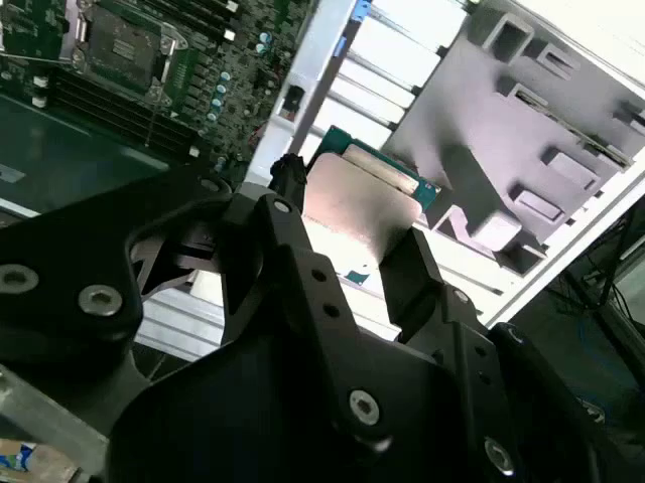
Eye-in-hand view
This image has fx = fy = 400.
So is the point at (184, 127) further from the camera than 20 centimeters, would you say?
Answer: Yes
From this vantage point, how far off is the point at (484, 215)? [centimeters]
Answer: The depth is 29.2 centimeters.
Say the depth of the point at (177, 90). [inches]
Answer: 14.6 inches, roughly.
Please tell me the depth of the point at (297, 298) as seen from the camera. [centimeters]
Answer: 8.2 centimeters or so.
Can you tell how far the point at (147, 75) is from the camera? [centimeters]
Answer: Estimated at 36.5 centimeters.
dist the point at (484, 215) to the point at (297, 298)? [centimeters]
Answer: Just about 24.6 centimeters.
